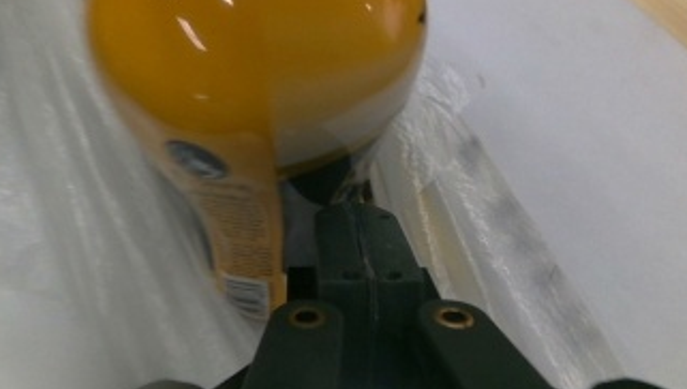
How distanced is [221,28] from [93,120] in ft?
0.602

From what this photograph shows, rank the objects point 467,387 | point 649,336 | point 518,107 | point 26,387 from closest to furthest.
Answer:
point 467,387, point 26,387, point 649,336, point 518,107

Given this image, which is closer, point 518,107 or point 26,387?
point 26,387

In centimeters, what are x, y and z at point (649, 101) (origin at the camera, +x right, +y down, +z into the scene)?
(15.3, -4.6, 24.6)

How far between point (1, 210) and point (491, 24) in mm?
258

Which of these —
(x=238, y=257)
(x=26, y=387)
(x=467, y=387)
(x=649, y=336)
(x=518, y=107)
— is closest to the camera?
(x=467, y=387)

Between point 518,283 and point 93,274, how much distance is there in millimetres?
173

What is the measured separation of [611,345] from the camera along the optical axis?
0.185 metres

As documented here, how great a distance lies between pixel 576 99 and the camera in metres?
0.242

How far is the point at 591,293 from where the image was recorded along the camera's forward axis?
19.4 cm

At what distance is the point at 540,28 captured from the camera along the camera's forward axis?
0.264m

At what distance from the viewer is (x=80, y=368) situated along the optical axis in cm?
16.2

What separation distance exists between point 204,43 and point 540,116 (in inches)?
8.16

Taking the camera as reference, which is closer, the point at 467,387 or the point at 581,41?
the point at 467,387

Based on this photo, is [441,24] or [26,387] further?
[441,24]

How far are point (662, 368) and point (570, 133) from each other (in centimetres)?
10.8

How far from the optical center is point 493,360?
62 millimetres

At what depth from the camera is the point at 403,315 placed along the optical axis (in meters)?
0.080

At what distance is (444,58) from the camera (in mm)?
249

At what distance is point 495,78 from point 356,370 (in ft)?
0.666

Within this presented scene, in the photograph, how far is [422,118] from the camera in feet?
0.753

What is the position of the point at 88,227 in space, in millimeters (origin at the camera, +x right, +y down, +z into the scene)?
(-107, 14, 187)

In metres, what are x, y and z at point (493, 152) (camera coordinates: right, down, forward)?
(0.069, -0.019, 0.223)
